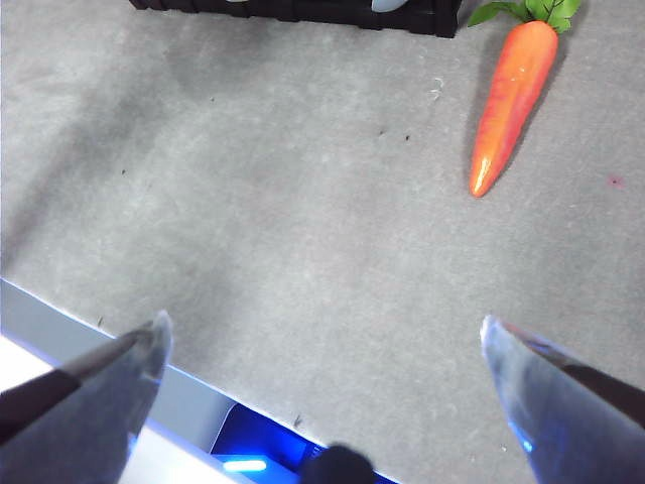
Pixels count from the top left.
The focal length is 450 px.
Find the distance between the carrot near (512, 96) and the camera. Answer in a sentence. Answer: Its depth is about 34.1 cm.
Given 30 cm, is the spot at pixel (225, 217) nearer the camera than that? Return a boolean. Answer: False
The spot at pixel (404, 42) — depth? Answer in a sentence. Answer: I'd say 42.2 cm.
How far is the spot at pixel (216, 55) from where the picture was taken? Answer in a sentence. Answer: It's 49.1 cm away.
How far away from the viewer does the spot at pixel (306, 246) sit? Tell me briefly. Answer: Depth: 38.9 cm.
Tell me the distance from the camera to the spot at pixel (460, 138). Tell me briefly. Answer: Approximately 37.6 cm.
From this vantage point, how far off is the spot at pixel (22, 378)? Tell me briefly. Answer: About 44.6 cm.
